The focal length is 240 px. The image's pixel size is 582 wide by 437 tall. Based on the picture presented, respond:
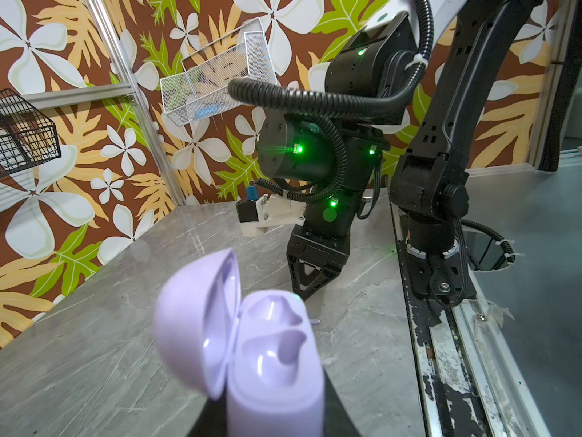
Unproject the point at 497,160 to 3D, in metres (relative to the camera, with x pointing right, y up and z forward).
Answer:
(0.465, 0.125, 0.601)

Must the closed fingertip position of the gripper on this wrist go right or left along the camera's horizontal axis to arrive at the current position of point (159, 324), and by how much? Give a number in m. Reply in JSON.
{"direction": "left", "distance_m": 0.022}

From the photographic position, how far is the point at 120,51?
0.69 meters

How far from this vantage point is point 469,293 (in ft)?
1.12

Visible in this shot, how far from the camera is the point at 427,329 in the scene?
319mm

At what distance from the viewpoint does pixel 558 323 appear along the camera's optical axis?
296 mm

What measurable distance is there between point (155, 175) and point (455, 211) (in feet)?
2.85

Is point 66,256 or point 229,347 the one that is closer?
point 229,347

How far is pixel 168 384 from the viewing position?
0.31 m

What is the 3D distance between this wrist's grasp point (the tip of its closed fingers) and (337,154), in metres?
0.16

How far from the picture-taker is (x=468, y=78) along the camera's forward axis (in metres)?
0.28

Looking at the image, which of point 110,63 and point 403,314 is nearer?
point 403,314

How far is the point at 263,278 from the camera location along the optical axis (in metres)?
0.45

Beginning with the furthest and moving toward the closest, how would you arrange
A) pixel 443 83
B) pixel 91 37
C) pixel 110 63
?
pixel 110 63 > pixel 91 37 > pixel 443 83

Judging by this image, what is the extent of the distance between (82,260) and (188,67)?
576 millimetres

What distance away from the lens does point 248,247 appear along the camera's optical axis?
21.66 inches

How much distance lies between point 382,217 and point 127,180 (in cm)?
74.2

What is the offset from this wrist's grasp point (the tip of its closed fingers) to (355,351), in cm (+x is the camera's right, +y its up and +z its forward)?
(8.6, -10.3, 21.5)

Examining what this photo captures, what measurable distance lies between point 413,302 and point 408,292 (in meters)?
0.02

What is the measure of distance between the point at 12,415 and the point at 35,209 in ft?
1.29

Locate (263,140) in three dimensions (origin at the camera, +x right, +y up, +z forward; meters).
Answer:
(-0.025, 0.066, 0.219)

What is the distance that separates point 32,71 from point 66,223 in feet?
1.09

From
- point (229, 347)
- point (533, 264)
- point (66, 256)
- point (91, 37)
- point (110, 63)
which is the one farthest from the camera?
point (110, 63)

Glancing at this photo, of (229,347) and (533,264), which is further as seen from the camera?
(533,264)

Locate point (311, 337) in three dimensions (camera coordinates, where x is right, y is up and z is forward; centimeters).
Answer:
(0.5, -3.0, 6.8)

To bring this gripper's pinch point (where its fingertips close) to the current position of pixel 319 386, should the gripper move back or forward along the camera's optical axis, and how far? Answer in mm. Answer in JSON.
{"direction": "back", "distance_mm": 43}

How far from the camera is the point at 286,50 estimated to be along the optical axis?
59.4 cm
